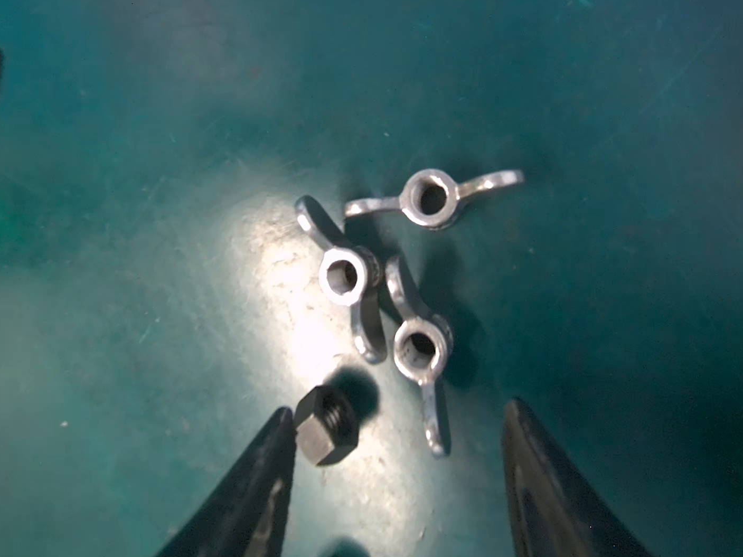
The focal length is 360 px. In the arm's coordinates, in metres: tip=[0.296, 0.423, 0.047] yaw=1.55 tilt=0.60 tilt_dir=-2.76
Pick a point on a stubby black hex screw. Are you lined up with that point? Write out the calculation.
Stubby black hex screw: at (328, 432)
Going straight down, the gripper lands at: (407, 396)
Gap right in the picture ≈ -0.022 m
Gap up in the picture ≈ -0.006 m
Picture right, in the arm's axes = (cos(yaw), sin(yaw)) = (cos(1.55), sin(1.55)) = (0.021, 1.000)
Picture up, in the arm's axes = (-sin(yaw), cos(yaw)) = (-1.000, 0.021)
Move = gap right * picture right + gap up * picture up = -0.022 * (0.021, 1.000) + (-0.006) * (-1.000, 0.021) = (0.006, -0.022) m
New position = tip + move = (0.296, 0.423) + (0.006, -0.022) = (0.302, 0.401) m
Distance to move = sqrt(0.006^2 + (-0.022)^2) = 0.023 m
Lined up (within 0.02 m)? 0.023 >= 0.02, so no
